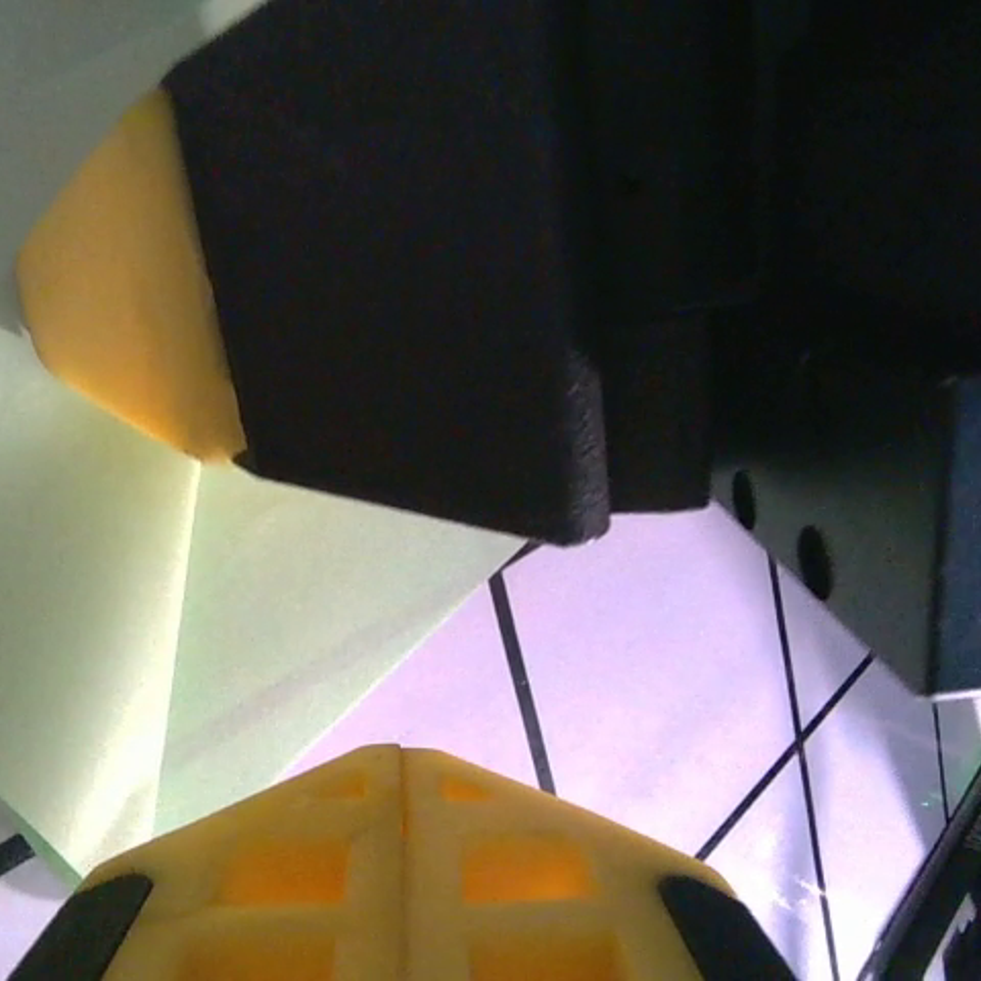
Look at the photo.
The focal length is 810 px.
Along the tool's up/down axis, how far is the paper at (x=27, y=567) from the gripper's pointing line? I need it in meters. Roughly is fine. Return JSON. Use signs: + is up. Answer: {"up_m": 0.02}
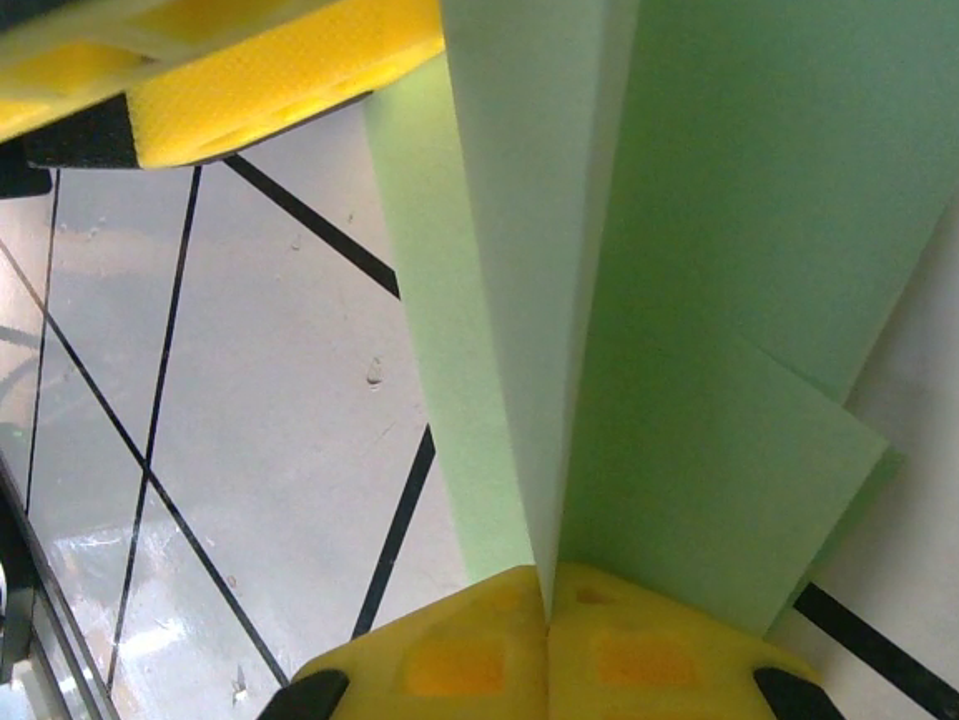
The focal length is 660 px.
Along the tool's up/down axis, how far is the green paper at (x=411, y=127) from the gripper's pointing line? I need it in meters. Roughly is fine. Return JSON. Positive means up. Answer: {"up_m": 0.06}
